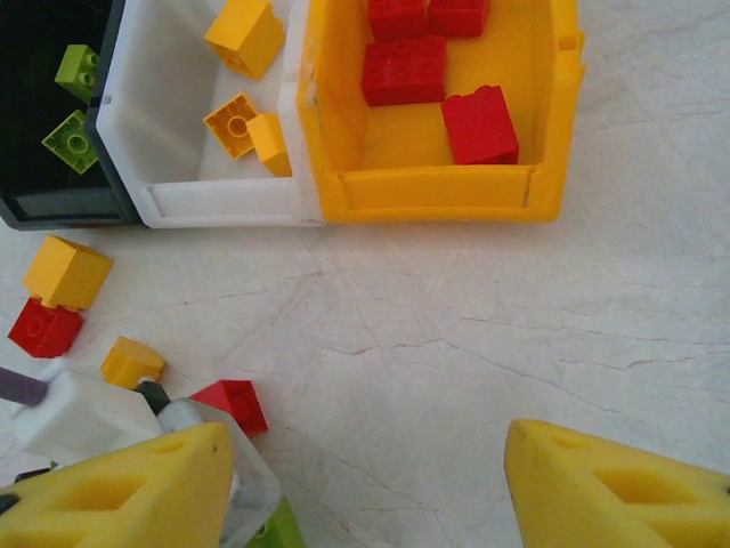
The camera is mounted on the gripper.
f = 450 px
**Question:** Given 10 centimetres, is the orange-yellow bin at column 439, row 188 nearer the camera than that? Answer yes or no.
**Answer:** no

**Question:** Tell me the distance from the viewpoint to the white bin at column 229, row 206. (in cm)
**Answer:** 25.6

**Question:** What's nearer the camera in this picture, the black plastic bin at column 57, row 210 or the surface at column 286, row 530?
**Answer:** surface at column 286, row 530

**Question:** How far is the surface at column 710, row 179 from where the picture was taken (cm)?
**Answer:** 22.3

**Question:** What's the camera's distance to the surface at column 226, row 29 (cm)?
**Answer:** 29.6

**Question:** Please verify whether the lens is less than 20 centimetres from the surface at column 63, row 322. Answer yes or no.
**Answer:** no

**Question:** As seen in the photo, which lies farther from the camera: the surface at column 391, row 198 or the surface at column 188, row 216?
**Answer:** surface at column 188, row 216

